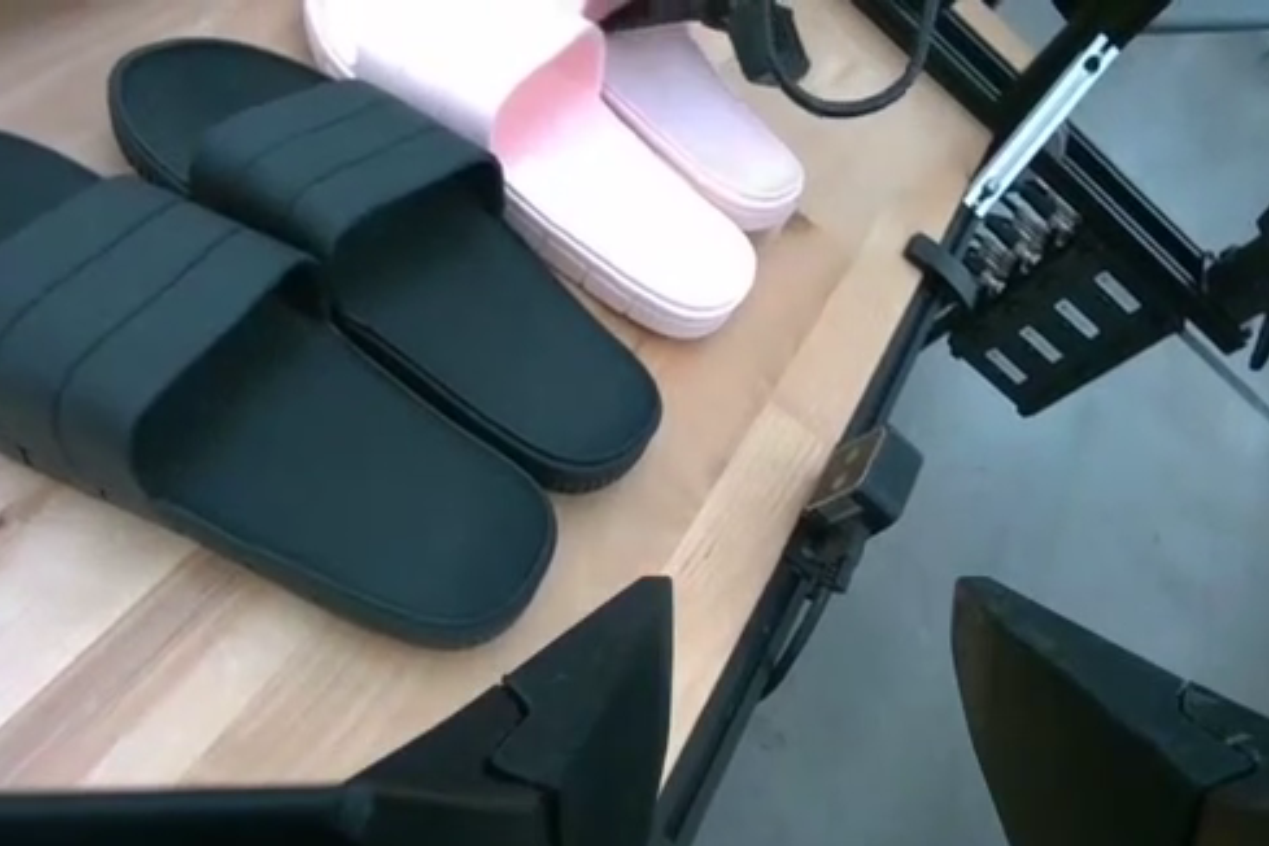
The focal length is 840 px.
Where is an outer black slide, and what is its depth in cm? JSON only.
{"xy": [131, 351], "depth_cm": 23.6}
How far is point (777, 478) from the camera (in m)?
0.42
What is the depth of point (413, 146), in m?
0.32
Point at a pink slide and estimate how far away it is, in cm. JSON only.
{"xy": [494, 63], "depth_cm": 35.3}
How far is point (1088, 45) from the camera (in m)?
0.60
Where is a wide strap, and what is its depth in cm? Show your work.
Position in the image: (97, 302)
Opposite edges: (9, 443), (183, 200)
Size in pixels = √((183 - 9)² + (443 - 200)²) = 299 px
Physical size ≈ 8.9 cm
Distance = focal length · physical size / size in pixels = 840 · 8.9 / 299 = 25.0 cm
